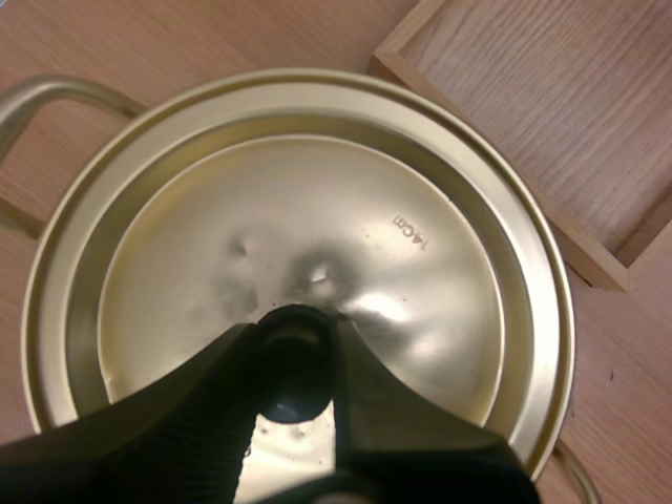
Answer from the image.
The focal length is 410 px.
Find the distance between the spot at (544,350) and the camera. In cm, please. A rough figure will do. Tell me briefly.

I'd estimate 13 centimeters.

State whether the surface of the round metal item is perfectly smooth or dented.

It is dented in a few places.

Any idea how far the spot at (394,39) is from the spot at (473,335) (cm)? A rough figure will do. Tell me briefly.

Best guess: 13 centimeters.

Measure how far the spot at (286,48) and the lid at (420,264) are from each other. In cm, please. A rough figure will do. Tell me briefly.

That's roughly 13 centimeters.

How far is the spot at (596,27) from the spot at (324,208) (cm)? A rough figure will do. Tell me briefly.

About 17 centimeters, straight-line.

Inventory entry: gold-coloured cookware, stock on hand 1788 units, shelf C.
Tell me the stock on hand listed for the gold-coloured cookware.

The stock on hand is 1788 units.

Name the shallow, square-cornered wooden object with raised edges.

A wooden tray

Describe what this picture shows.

A gripper reaches over a round gold-coloured pot with a lid on a wooden surface, next to a shallow wooden tray.

